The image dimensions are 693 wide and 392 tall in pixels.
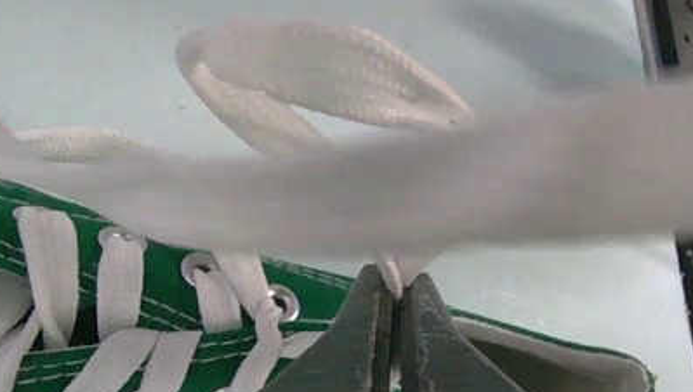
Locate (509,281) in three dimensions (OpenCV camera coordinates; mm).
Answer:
(67, 35, 299)

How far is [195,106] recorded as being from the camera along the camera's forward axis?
25.0 cm

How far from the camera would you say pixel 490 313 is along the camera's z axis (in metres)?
0.287

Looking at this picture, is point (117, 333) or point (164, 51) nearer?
point (117, 333)

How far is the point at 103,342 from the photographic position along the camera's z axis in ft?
0.488

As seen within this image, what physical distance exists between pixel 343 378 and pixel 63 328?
0.079 meters

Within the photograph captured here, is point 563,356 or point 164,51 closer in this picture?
point 563,356

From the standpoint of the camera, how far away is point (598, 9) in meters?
0.421

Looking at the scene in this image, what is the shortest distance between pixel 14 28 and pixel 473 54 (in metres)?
0.194

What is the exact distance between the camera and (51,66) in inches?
9.00

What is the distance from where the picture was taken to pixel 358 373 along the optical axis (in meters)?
0.091

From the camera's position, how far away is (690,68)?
17.06 inches

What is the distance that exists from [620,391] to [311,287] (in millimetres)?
92

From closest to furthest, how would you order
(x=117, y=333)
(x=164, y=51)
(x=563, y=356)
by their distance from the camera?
(x=117, y=333) < (x=563, y=356) < (x=164, y=51)

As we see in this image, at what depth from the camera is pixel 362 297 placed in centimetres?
12.3

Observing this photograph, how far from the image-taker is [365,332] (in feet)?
0.348

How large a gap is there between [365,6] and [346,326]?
0.747ft

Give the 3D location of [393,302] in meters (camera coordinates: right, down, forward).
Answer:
(0.008, 0.018, 0.123)

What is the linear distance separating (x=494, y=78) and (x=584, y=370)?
18.0cm

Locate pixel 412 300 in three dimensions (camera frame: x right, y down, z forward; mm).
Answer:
(11, 17, 122)

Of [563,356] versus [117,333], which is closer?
[117,333]

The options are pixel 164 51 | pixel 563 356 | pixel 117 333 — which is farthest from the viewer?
pixel 164 51
